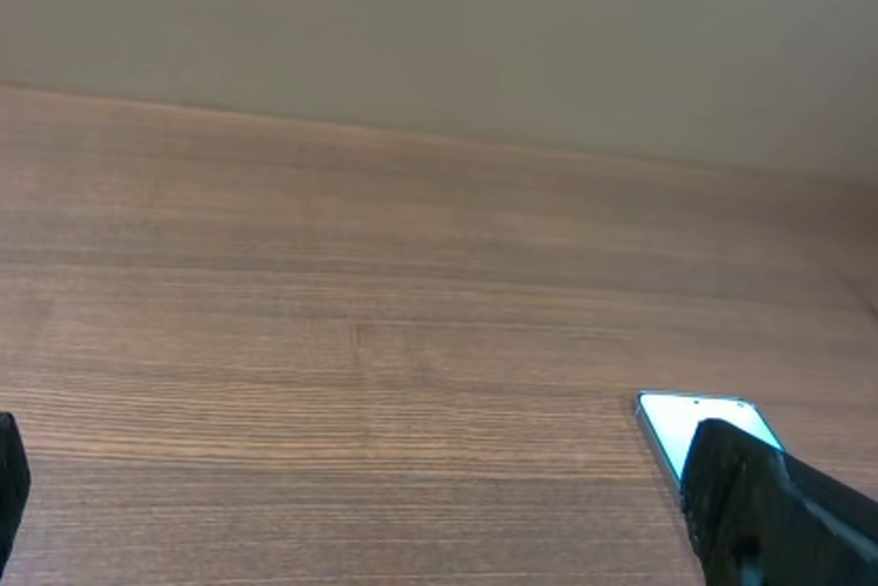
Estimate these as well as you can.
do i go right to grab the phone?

Yes

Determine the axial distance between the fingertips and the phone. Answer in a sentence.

For the fingertips to be even with the phone, the arm must advance 0.204 meters.

